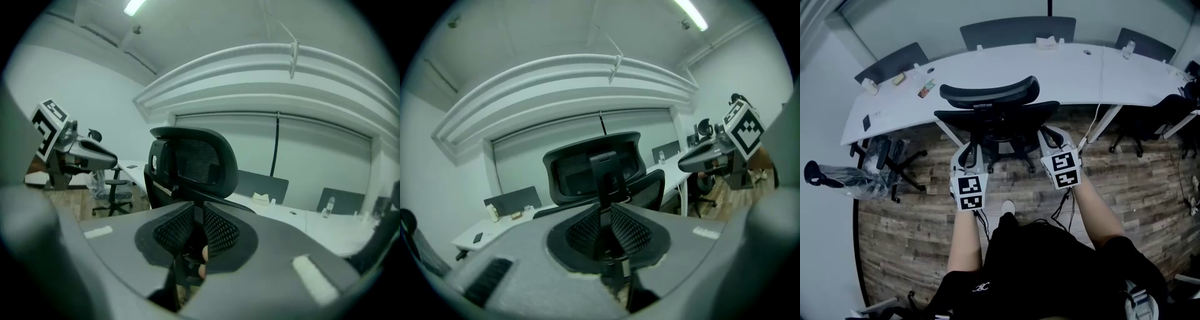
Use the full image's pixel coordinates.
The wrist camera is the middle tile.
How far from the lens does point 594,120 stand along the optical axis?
1.32m

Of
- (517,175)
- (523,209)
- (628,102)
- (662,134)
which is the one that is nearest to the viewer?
(523,209)

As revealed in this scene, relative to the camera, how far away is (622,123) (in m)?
1.43

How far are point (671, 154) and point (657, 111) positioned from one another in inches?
37.77

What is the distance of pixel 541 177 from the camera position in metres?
1.09

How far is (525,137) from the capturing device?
3.485 ft

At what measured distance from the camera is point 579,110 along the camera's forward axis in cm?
117.1

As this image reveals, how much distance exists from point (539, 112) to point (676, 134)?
103.03 inches

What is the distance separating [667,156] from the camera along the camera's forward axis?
134.2cm

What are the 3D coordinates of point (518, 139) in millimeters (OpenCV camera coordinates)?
(-1141, -267, 1034)

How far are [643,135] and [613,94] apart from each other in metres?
0.83

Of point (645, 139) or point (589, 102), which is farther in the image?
point (645, 139)

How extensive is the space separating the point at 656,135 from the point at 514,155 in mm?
2323

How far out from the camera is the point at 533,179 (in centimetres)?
106.1

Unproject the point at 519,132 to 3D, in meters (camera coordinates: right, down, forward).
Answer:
(-1.134, -0.371, 1.026)

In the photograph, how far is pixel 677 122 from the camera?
1700 millimetres

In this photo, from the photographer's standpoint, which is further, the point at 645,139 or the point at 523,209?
the point at 645,139

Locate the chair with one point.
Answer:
(587, 168)
